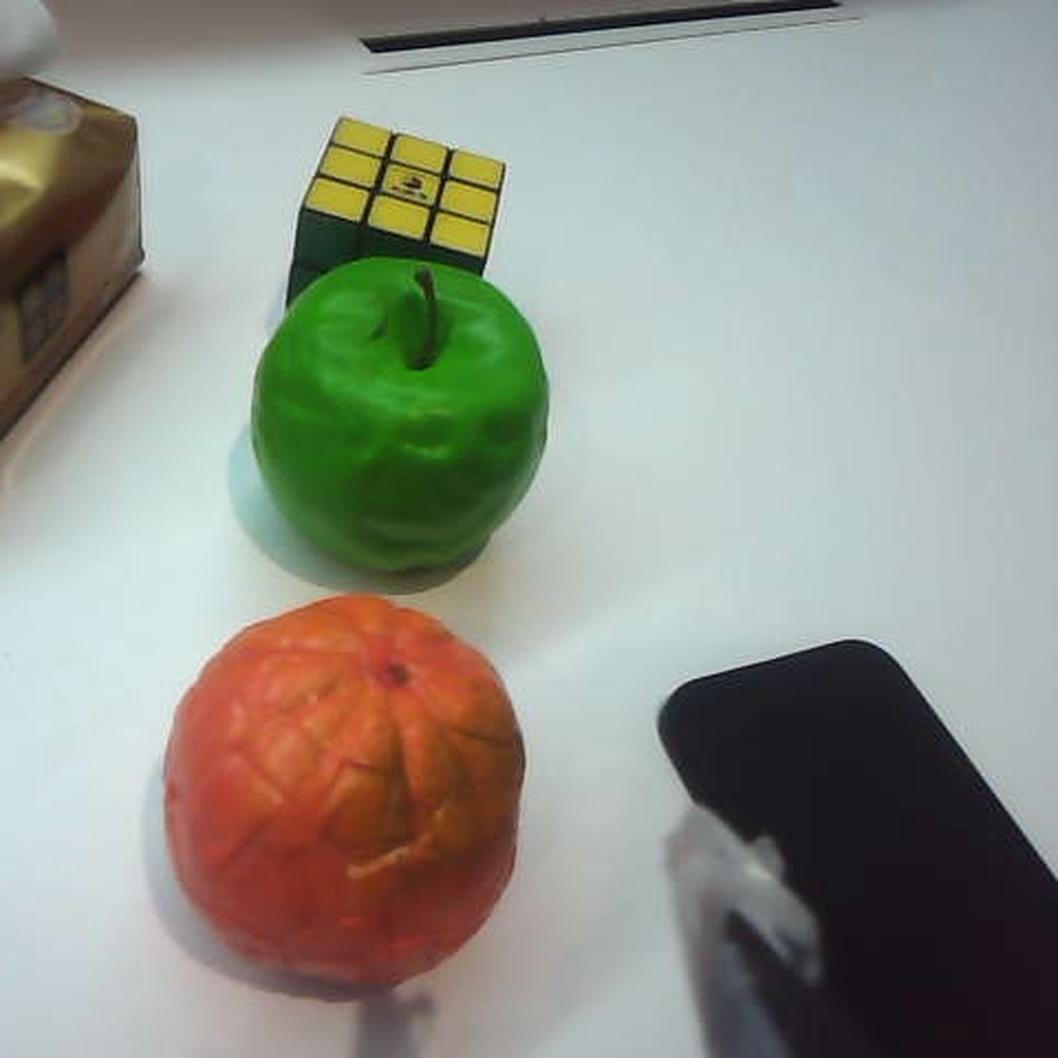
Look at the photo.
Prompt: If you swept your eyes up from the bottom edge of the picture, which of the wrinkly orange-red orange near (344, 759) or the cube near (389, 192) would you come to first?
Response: the wrinkly orange-red orange

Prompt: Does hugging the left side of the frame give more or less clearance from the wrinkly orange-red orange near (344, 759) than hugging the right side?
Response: less

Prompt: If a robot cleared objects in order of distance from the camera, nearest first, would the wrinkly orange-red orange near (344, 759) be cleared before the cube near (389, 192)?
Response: yes

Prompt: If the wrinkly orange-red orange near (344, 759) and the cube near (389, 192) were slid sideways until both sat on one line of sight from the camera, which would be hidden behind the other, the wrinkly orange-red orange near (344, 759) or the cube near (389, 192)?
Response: the cube

